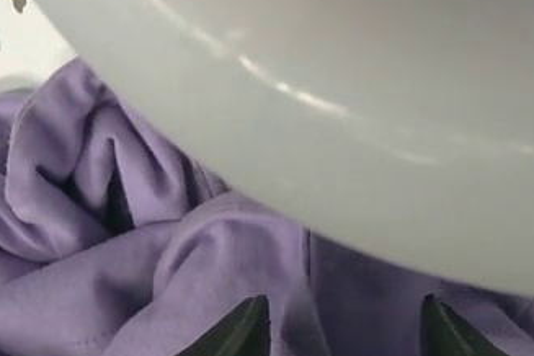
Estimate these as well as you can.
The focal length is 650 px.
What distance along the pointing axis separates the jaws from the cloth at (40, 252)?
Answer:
3.2cm.
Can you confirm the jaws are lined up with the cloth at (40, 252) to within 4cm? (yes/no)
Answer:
No.
